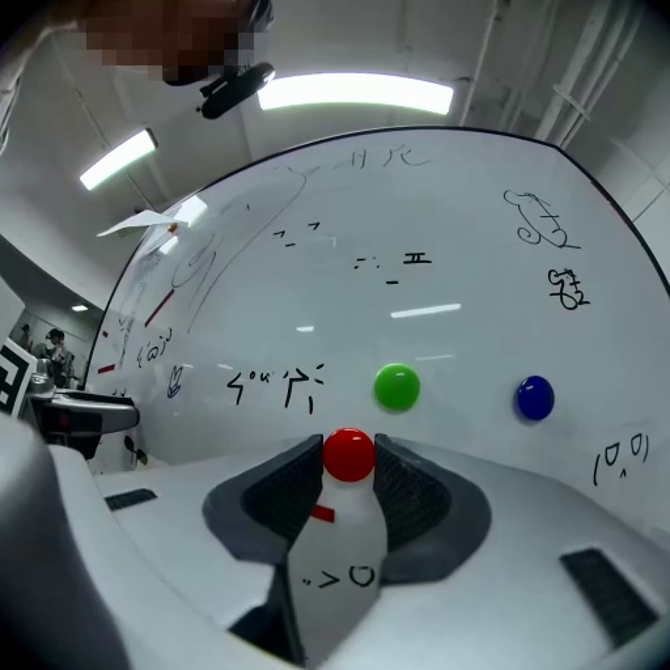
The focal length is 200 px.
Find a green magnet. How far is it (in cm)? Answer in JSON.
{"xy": [398, 386], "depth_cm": 12.1}
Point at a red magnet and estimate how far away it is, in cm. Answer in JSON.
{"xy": [348, 454], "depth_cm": 10.4}
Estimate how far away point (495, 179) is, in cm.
18.3
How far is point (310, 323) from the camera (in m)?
0.159
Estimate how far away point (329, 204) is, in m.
0.217
